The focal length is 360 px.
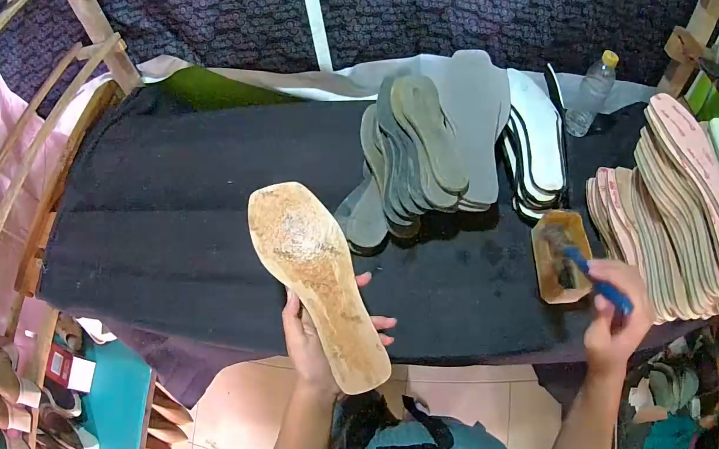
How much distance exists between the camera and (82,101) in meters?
0.759

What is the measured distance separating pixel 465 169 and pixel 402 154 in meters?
0.089

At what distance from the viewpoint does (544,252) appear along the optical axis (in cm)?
44.2

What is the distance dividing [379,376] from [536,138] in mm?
422

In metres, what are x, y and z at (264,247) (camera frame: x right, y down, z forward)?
(-0.098, 0.024, 0.364)

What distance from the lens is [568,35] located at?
63.0cm

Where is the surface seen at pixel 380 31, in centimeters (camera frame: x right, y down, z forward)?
(4.4, -42.5, 71.2)

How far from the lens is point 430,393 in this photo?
3.957ft

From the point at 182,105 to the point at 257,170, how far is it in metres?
0.334

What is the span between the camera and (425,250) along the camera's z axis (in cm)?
51.7

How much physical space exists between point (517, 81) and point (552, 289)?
1.272 feet

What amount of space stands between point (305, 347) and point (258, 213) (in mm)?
150

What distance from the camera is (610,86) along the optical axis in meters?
0.491

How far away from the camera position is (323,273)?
35.6cm

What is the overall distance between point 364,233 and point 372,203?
0.052 m

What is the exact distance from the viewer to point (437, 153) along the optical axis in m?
0.476

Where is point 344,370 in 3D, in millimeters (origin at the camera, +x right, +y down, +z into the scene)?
(-15, 147, 342)

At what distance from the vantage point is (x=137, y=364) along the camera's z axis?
0.727 metres
